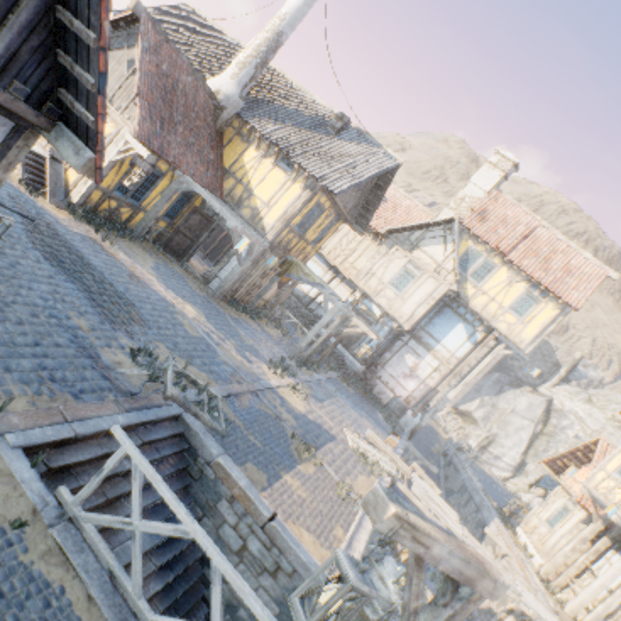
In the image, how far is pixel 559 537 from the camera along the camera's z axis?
26.8 metres

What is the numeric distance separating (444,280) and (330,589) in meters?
26.6

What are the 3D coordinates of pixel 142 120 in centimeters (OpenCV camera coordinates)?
(-484, -549, 1472)

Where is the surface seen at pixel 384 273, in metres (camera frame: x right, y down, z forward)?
(3.81, -2.12, 30.01)

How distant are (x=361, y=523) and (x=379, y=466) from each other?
219 inches

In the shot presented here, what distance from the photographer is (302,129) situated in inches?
840

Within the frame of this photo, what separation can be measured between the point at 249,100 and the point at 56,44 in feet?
58.3

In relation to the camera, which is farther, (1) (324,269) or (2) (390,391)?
(1) (324,269)

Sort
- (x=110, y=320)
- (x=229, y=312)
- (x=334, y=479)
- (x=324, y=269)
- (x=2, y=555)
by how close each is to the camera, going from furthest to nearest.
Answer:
(x=324, y=269) > (x=229, y=312) > (x=334, y=479) > (x=110, y=320) > (x=2, y=555)

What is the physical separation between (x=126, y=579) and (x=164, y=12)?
998 inches

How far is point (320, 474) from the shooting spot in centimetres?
1369

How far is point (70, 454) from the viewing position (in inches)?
269

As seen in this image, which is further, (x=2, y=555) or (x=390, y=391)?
(x=390, y=391)

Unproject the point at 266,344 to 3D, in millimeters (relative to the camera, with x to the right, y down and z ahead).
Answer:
(-1796, 1237, 21001)

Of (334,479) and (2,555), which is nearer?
(2,555)

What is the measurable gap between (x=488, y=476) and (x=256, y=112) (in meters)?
33.0

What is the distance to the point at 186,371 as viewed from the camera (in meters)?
11.5

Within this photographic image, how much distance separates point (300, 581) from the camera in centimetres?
954

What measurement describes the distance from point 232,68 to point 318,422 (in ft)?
44.0

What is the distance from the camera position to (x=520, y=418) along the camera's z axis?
63.0 metres

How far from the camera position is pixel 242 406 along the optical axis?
519 inches

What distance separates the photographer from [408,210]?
1292 inches

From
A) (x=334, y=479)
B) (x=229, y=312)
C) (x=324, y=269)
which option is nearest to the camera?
(x=334, y=479)
